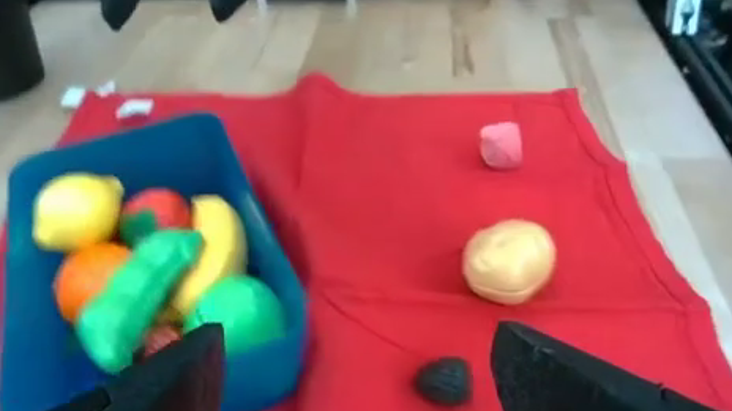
Is the width of the glossy green toy vegetable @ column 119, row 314 smaller than 6 cm? (yes/no)
Yes.
left or right: which way must the glossy green toy vegetable shift to be centred horizontally in the frame?
Right.
In screen terms, is the banana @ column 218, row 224 up or down from the glossy green toy vegetable?
Up.
